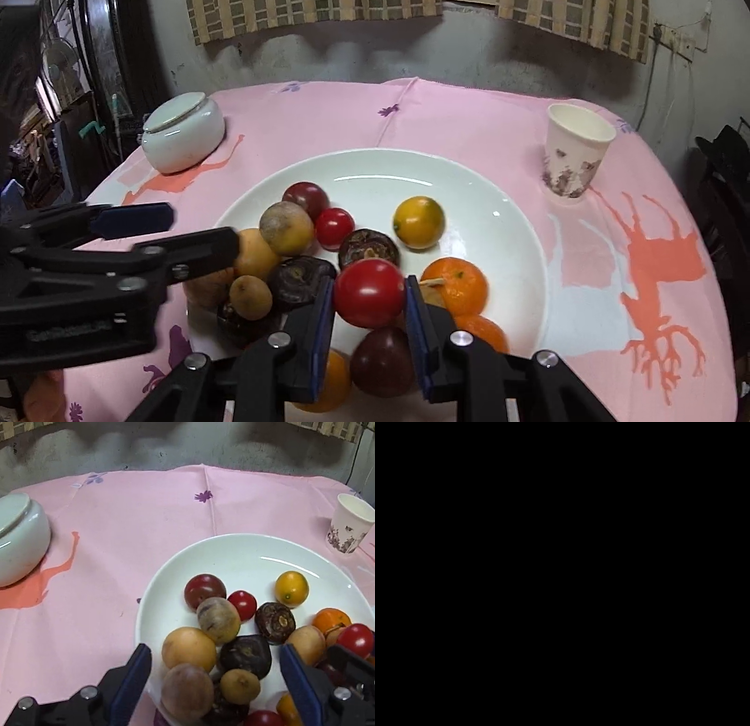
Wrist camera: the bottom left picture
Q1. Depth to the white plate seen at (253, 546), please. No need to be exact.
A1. roughly 11 in

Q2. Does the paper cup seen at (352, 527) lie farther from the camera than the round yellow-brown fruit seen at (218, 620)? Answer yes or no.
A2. yes

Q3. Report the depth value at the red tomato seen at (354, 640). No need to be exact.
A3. roughly 5 in

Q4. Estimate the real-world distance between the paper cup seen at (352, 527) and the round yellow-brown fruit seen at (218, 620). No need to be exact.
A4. roughly 10 in

